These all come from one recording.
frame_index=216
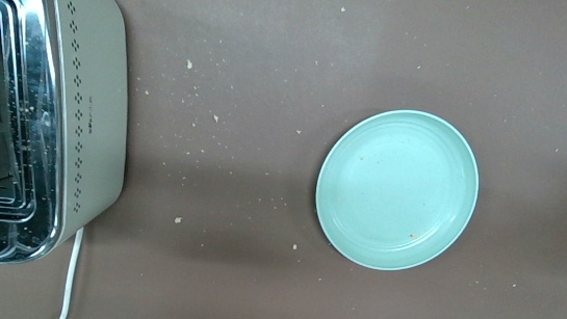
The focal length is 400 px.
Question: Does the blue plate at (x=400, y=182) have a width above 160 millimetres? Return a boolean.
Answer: true

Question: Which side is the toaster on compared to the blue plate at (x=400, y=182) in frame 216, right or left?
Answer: left

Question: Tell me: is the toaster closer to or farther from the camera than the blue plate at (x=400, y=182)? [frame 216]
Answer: closer

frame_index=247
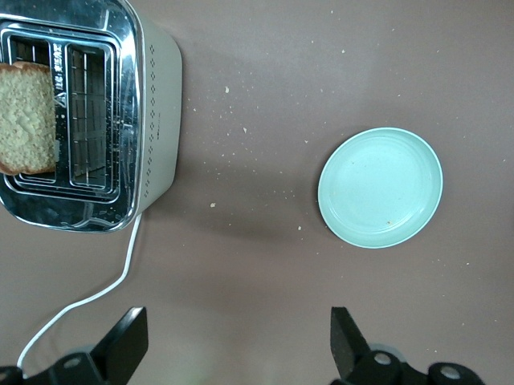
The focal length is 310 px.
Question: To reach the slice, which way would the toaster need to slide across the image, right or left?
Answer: left

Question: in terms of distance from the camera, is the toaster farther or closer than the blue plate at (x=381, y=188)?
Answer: closer

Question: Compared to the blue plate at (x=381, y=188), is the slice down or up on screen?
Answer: up

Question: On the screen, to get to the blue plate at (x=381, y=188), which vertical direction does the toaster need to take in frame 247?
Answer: down

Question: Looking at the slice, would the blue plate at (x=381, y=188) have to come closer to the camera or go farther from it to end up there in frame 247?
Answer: closer

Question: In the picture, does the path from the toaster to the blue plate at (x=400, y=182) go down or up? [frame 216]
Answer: down

